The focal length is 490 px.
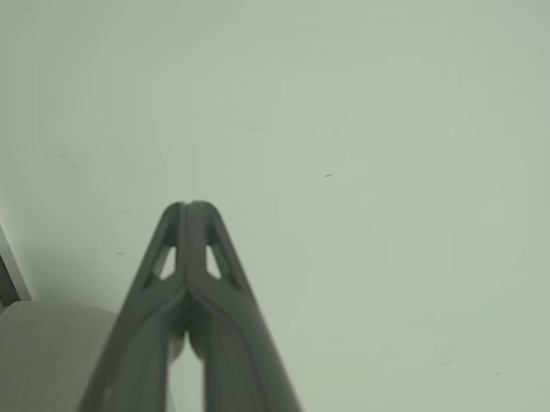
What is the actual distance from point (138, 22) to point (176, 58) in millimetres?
64

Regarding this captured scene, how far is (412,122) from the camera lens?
2.051ft

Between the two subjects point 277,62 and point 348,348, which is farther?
point 348,348

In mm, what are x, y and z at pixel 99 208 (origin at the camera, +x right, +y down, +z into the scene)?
(-265, 4, 700)

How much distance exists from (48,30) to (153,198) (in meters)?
0.274

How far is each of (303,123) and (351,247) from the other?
18.6 cm

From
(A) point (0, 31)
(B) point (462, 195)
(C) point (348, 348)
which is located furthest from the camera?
(C) point (348, 348)

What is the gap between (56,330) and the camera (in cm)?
68.7

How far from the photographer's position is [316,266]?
72.4 cm

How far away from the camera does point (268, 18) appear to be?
1.910ft

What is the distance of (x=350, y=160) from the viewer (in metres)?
0.672

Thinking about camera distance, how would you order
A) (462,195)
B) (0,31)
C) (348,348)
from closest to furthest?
(0,31), (462,195), (348,348)

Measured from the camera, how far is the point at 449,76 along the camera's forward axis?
1.887ft

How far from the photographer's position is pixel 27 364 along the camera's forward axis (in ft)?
2.058

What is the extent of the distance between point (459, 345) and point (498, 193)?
0.886 feet

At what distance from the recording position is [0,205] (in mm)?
672

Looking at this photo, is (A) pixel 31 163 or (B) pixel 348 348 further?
(B) pixel 348 348

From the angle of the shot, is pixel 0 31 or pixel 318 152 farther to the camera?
pixel 318 152

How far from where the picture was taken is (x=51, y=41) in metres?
0.554

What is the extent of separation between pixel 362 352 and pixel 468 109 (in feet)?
1.316

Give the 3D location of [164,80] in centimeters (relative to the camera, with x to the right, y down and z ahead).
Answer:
(-14.1, -16.4, 60.5)

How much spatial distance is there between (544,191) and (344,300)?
28.7cm

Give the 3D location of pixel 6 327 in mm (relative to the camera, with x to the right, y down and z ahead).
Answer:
(-413, 191, 685)
